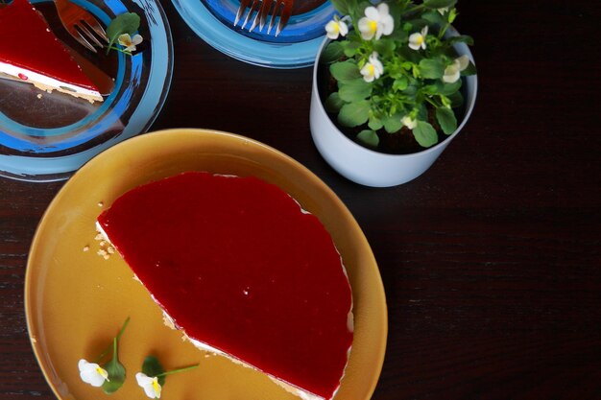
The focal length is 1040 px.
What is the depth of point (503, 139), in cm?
85.9
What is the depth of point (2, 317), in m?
0.80
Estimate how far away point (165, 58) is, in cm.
83.6
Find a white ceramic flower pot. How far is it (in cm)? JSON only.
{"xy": [369, 158], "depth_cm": 76.7}
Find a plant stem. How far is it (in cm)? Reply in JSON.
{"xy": [114, 340], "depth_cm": 79.3}
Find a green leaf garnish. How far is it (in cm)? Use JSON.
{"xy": [113, 371], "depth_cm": 78.7}
